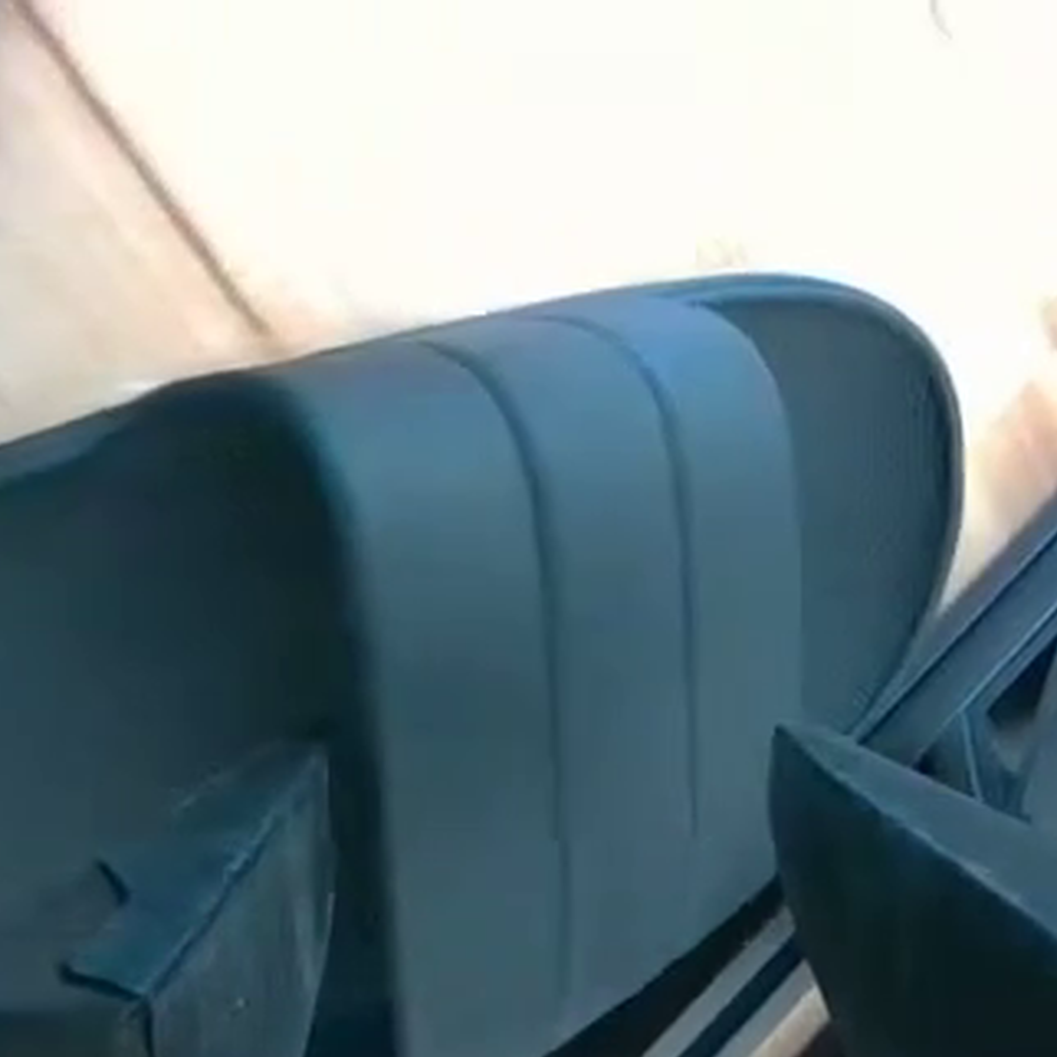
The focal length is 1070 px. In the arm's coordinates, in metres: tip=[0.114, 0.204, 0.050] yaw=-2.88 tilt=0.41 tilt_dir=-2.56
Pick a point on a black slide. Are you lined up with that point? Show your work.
Black slide: at (480, 556)
Going straight down, the gripper lands at: (531, 725)
Error right in the image: about -0.006 m
Error up in the image: about 0.020 m
Image right, in the arm's axes = (cos(yaw), sin(yaw)) = (cos(-2.88), sin(-2.88)) = (-0.966, -0.259)
Image up, in the arm's axes = (-sin(yaw), cos(yaw)) = (0.259, -0.966)
Move = error right * image right + error up * image up = -0.006 * (-0.966, -0.259) + 0.020 * (0.259, -0.966) = (0.011, -0.018) m
Goal = tip + move = (0.114, 0.204) + (0.011, -0.018) = (0.125, 0.186) m
Distance to move = sqrt(0.011^2 + (-0.018)^2) = 0.021 m
Lined up (within 0.02 m)? 0.021 >= 0.02, so no
